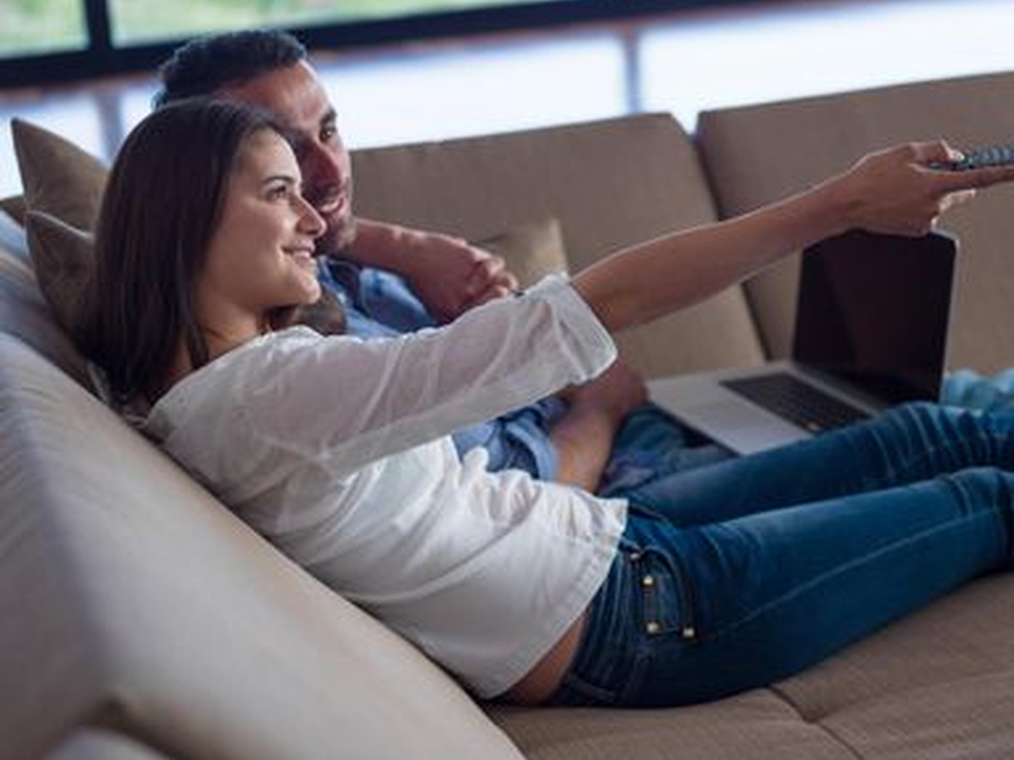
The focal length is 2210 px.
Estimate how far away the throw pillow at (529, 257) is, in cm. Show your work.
Opposite edges: (482, 247), (559, 220)
Real size ≈ 10.2 cm
Apparent size = √((559 - 482)² + (247 - 220)²) = 82 px
Distance = focal length · real size / apparent size = 2210 · 10.2 / 82 = 274.9 cm
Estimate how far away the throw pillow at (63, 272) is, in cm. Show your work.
Opposite edges: (64, 221), (64, 330)
Real size ≈ 11.0 cm
Apparent size = 330 - 221 = 109 px
Distance = focal length · real size / apparent size = 2210 · 11.0 / 109 = 223.0 cm
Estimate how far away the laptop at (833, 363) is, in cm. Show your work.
Opposite edges: (647, 387), (952, 300)
Real size ≈ 39.2 cm
Apparent size = √((952 - 647)² + (387 - 300)²) = 317 px
Distance = focal length · real size / apparent size = 2210 · 39.2 / 317 = 273.3 cm
